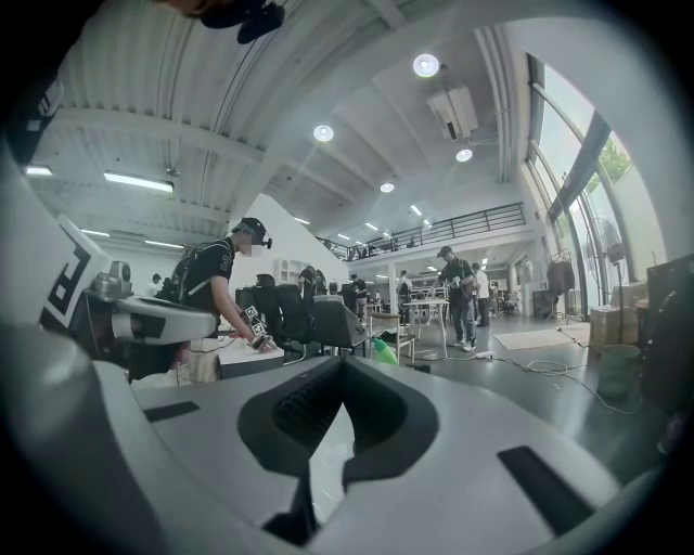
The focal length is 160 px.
Point (x=427, y=232) sits 5.87 metres from the camera.
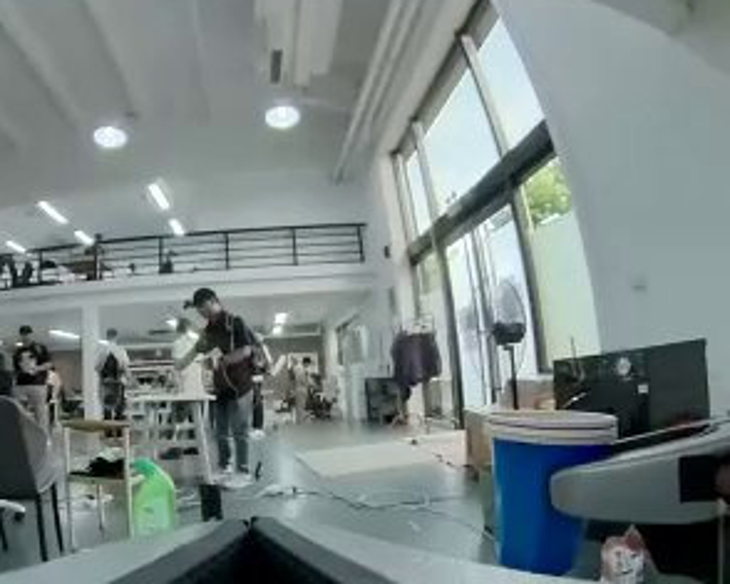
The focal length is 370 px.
Point (x=8, y=309) sits 4.59 metres from the camera.
